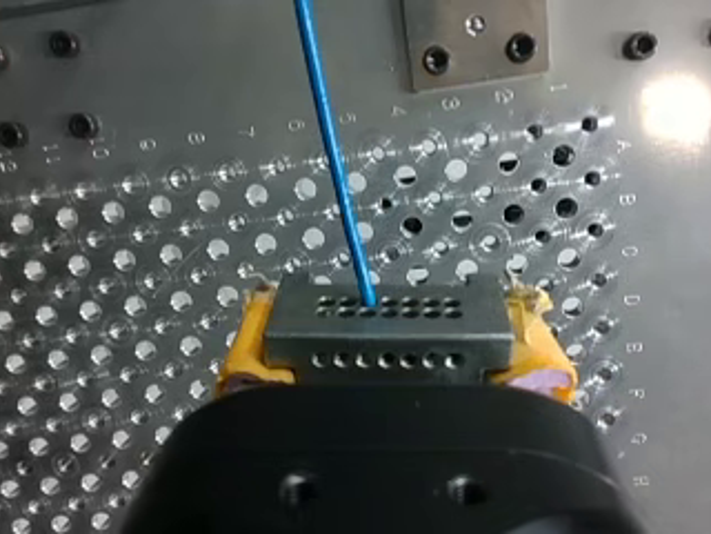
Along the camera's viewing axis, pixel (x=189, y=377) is 29.1 cm out.
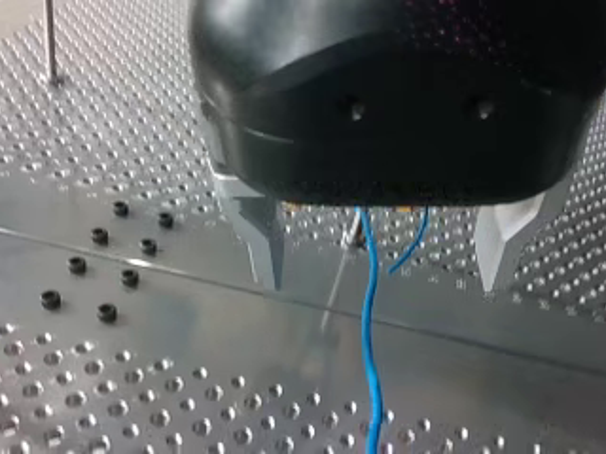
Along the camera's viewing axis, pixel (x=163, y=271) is 35.8 cm out.
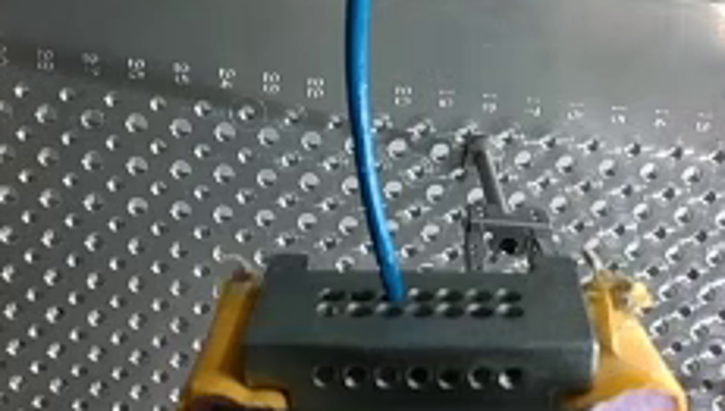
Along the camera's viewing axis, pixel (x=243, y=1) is 41.9 cm out.
